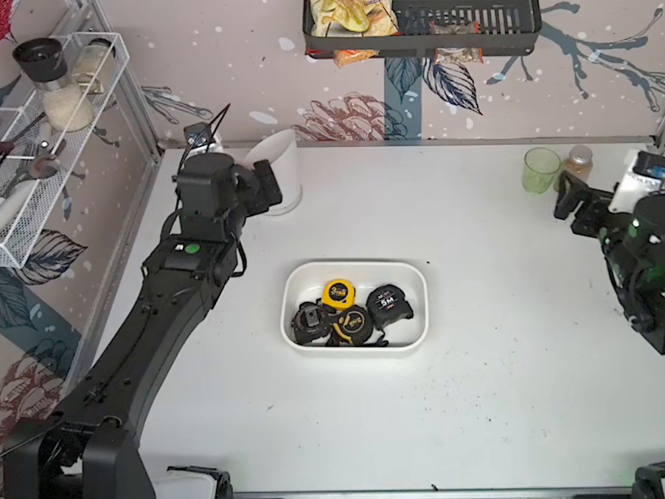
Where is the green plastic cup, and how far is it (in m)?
(541, 164), 1.140 m
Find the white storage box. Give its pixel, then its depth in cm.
(303, 282), 95.5 cm
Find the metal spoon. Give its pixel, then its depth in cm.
(44, 165), 72.1 cm
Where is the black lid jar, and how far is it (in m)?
(67, 105), 0.793 m
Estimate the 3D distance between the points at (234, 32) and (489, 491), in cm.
93.2
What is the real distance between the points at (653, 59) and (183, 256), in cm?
102.9
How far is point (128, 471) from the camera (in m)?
0.413
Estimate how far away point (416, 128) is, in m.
1.257
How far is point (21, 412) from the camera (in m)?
0.829
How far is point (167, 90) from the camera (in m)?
1.178
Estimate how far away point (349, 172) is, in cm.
128.7
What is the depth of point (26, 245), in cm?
68.6
